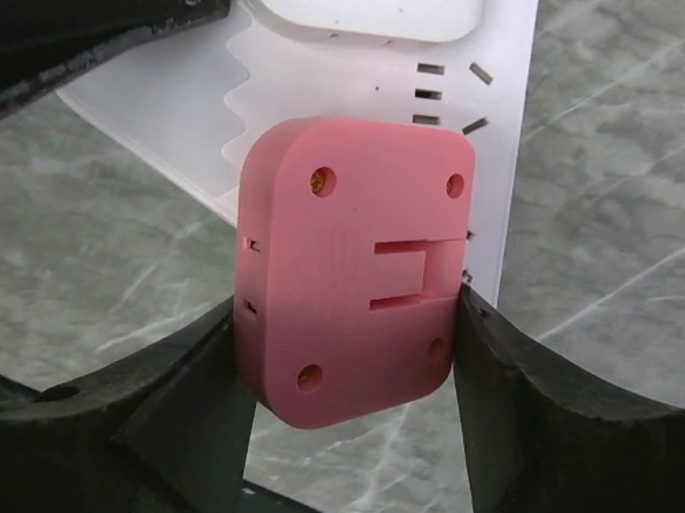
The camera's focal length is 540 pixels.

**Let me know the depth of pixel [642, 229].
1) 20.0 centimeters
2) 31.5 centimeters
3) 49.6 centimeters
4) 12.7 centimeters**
1) 20.0 centimeters

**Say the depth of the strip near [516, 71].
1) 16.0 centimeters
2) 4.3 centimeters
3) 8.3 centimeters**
1) 16.0 centimeters

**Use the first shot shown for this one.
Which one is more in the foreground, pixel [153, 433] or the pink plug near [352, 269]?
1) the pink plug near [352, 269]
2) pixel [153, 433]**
2) pixel [153, 433]

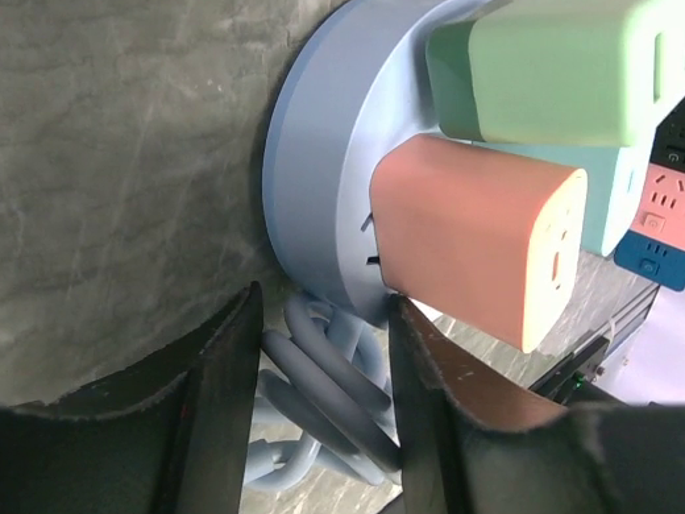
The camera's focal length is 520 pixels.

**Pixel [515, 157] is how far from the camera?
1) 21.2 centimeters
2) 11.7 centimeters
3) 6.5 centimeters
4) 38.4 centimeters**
2) 11.7 centimeters

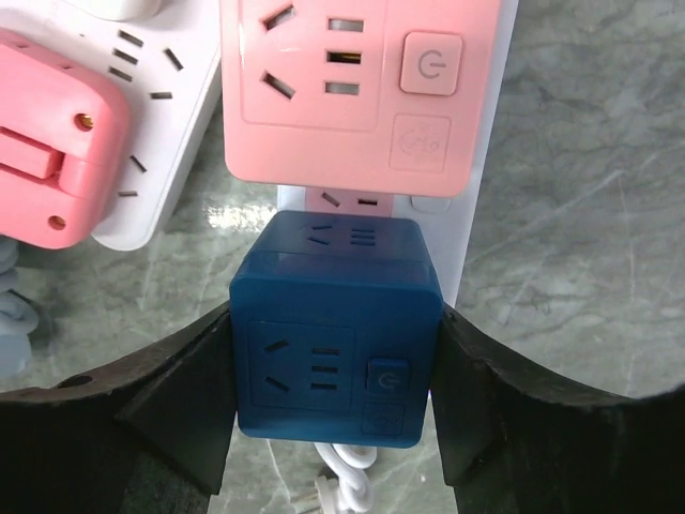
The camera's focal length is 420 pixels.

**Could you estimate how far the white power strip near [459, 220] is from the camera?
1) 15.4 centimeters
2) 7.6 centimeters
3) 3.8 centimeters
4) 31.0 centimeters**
1) 15.4 centimeters

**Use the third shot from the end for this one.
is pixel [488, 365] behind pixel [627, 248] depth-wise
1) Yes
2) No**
2) No

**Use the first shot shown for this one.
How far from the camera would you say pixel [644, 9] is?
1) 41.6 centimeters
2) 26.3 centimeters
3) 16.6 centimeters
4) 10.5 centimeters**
3) 16.6 centimeters

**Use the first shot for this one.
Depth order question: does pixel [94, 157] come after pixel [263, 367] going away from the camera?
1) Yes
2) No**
1) Yes

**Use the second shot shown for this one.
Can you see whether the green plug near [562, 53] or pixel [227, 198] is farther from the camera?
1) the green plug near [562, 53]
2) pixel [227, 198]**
2) pixel [227, 198]

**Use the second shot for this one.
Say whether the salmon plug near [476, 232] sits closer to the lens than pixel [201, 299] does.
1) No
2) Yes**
2) Yes

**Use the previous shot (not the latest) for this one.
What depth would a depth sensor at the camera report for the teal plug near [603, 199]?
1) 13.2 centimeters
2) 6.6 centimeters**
1) 13.2 centimeters

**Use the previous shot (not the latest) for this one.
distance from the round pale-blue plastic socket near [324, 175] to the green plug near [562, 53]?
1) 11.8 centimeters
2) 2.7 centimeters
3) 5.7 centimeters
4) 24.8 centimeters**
3) 5.7 centimeters

